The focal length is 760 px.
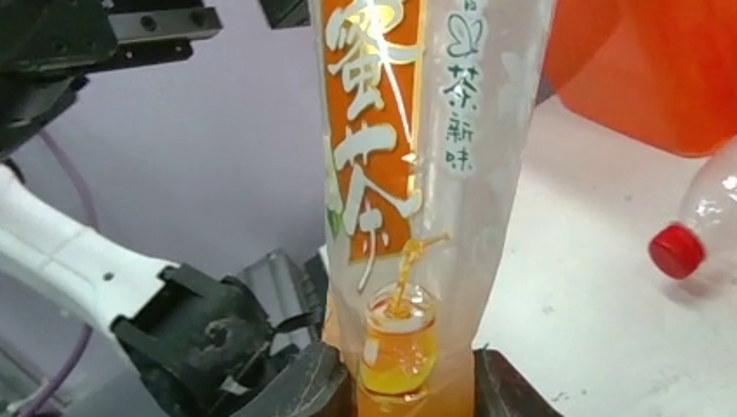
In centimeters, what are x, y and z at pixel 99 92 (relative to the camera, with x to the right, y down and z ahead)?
(-24.5, -10.4, 71.9)

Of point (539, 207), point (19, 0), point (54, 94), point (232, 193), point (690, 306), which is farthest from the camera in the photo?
point (232, 193)

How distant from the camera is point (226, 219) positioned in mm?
796

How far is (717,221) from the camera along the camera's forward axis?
0.449 meters

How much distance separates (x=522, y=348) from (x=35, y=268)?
0.334 metres

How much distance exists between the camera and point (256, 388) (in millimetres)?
504

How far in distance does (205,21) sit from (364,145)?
18.3cm

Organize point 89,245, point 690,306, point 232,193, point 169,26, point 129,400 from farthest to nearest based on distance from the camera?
point 232,193 → point 129,400 → point 89,245 → point 690,306 → point 169,26

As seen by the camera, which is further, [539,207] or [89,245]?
[539,207]

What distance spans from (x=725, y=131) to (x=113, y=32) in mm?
461

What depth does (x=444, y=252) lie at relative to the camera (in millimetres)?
117

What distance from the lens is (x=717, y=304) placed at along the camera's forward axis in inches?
17.39

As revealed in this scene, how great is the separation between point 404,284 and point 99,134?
2.204 ft

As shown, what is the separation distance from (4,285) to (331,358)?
2.344ft

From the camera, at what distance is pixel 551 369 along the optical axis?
1.558 feet

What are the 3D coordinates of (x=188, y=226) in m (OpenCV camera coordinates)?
(-0.183, 0.020, 0.789)

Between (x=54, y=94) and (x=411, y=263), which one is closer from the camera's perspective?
(x=411, y=263)

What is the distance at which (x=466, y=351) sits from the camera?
12.1 cm

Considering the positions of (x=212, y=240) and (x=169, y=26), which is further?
(x=212, y=240)

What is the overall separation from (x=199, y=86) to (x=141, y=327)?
0.320 m

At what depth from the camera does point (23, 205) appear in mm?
550

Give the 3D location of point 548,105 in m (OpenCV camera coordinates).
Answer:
(0.183, -0.104, 0.764)

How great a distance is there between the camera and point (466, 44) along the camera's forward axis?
117 mm
